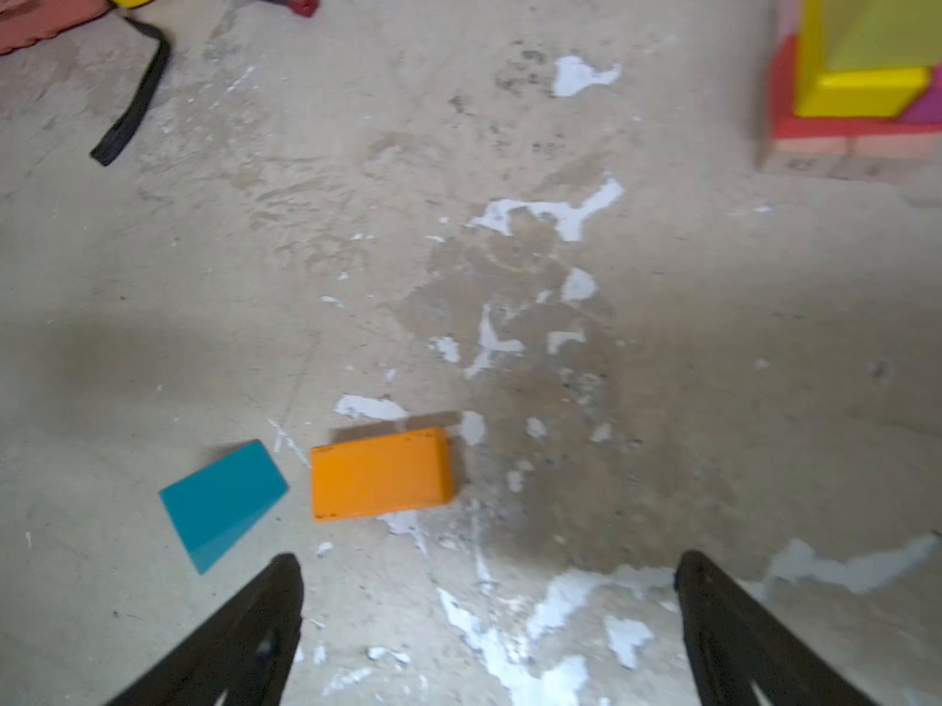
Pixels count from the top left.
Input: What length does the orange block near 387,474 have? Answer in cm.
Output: 5.9 cm
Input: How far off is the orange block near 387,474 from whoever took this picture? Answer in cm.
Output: 16.0 cm
